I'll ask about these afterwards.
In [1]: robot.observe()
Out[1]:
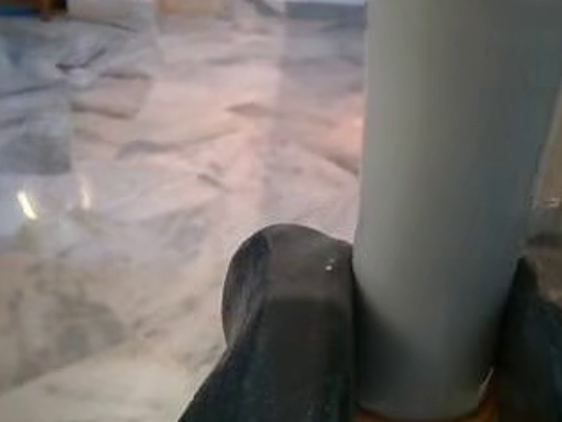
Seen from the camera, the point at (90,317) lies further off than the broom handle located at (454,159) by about 128.9 cm.
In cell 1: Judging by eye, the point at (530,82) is 6.6 cm from the camera.
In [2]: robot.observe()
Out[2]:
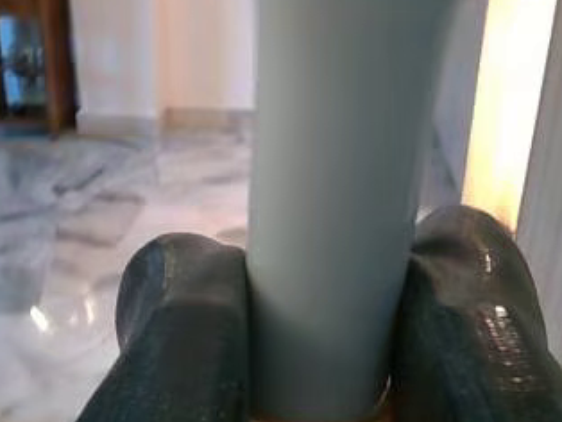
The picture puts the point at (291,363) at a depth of 8.7 cm.
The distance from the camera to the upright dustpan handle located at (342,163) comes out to 7.9 cm.
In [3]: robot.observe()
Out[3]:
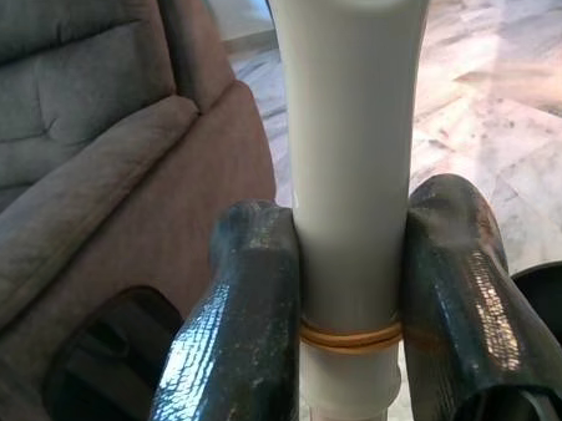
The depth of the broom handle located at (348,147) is 7.6 cm.
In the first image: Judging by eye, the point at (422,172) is 7.2 cm from the camera.
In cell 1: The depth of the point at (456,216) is 7.3 cm.
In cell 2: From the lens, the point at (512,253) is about 11.1 cm away.
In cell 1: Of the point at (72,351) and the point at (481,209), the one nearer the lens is the point at (481,209).
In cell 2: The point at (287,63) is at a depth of 7.4 cm.
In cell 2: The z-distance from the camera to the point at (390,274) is 8.3 cm.
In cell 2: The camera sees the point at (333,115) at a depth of 7.6 cm.
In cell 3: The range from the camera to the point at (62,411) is 84.8 cm.
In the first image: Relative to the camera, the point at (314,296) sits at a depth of 7.8 cm.
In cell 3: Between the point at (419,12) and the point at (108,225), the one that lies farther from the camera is the point at (108,225).
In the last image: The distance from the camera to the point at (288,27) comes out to 7.0 cm.
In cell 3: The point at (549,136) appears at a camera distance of 140.7 cm.
